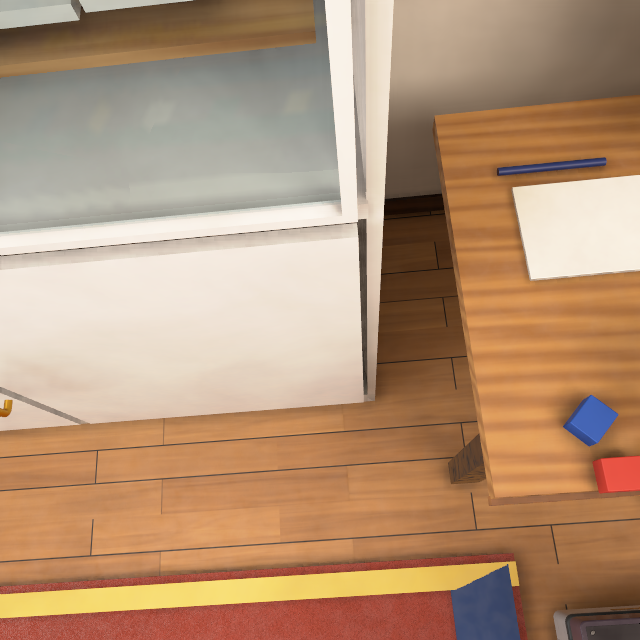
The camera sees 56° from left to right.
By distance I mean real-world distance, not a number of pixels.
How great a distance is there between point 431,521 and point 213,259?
1.185 metres

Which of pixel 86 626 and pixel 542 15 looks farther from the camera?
pixel 86 626

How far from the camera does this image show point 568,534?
64.45 inches

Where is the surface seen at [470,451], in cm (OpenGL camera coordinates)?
(33.8, -29.5, -134.1)

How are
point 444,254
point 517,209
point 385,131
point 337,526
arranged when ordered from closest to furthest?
point 385,131 < point 517,209 < point 337,526 < point 444,254

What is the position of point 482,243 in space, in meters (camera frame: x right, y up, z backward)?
(0.299, 0.141, -1.096)

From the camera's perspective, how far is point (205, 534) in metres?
1.709

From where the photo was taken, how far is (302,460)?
1.760 metres

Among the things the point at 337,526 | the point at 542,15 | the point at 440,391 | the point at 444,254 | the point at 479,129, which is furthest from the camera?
the point at 444,254

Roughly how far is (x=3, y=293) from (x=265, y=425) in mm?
1057

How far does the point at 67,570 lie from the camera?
67.10 inches

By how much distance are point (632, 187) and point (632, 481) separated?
538 mm

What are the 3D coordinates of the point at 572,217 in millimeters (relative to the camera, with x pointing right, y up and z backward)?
(461, 187, -1089)

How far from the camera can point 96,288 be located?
0.855 metres

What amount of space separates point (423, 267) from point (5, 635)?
1.611 meters

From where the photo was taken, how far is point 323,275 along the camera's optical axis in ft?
2.829

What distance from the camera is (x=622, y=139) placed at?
1.149 metres

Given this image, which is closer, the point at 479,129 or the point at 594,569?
the point at 479,129

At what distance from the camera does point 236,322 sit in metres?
1.020

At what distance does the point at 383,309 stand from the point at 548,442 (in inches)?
38.55

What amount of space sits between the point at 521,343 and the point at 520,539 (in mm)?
860

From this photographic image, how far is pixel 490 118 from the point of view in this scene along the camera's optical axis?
118.8 centimetres

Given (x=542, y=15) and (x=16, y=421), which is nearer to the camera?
(x=542, y=15)
